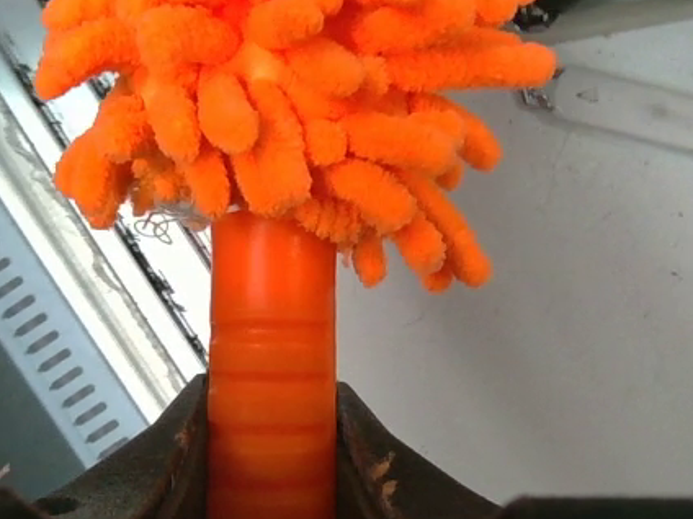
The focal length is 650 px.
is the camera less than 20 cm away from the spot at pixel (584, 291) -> Nope
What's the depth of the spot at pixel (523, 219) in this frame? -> About 35.7 cm
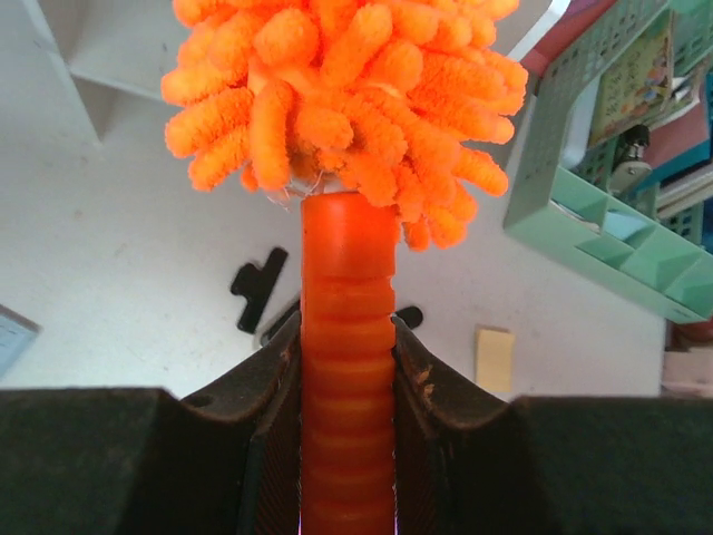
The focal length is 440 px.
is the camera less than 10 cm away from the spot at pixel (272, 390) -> Yep
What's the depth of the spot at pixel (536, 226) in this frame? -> About 57.1 cm
